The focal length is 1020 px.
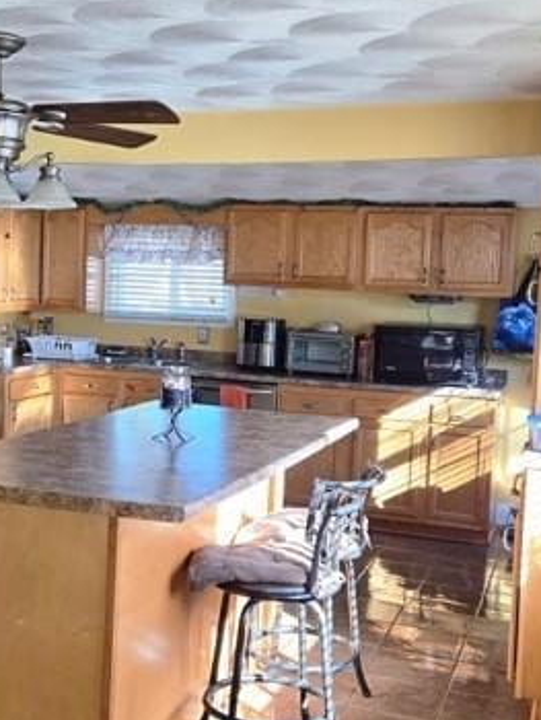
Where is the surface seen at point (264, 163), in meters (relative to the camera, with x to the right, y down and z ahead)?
(-0.03, -0.90, 4.68)

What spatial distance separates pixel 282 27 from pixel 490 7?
62 centimetres

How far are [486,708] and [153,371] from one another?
3.66 m

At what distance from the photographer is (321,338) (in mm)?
6748

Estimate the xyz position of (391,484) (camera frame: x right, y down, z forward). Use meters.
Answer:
(0.73, 0.76, 6.31)

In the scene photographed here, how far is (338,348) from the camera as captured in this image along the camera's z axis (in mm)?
6707

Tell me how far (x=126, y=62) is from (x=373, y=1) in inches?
46.2

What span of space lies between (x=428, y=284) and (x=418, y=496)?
1315 millimetres

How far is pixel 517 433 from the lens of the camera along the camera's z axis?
646 cm

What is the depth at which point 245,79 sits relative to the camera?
3.92 m

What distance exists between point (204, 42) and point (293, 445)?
1402mm

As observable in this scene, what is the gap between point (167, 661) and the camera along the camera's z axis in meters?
3.15

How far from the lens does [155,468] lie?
10.0 ft

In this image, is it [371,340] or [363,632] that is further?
[371,340]

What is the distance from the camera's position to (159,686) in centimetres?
308

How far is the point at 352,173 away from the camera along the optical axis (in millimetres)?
5536

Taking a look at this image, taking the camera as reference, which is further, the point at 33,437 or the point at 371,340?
the point at 371,340

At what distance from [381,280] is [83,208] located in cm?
223

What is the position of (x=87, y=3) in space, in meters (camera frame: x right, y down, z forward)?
(-0.53, -1.03, 2.89)

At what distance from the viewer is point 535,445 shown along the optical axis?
3609 mm

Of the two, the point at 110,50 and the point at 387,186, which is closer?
the point at 110,50

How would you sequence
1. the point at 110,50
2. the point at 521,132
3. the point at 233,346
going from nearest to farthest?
the point at 110,50, the point at 521,132, the point at 233,346

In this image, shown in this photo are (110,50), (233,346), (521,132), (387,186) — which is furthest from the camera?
(233,346)
